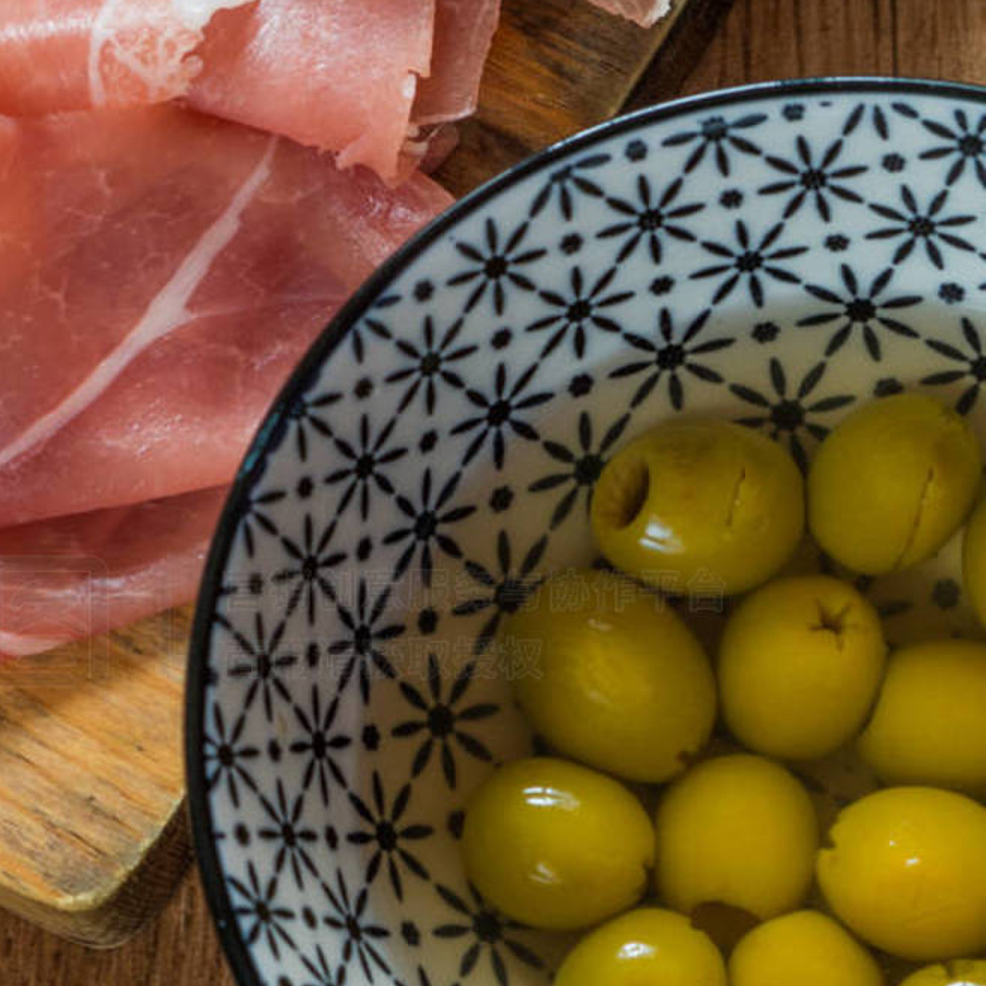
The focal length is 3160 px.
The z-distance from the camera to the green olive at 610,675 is 34.0 cm.
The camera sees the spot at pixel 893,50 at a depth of 38.3 cm.
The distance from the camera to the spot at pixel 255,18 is 35.7 cm.
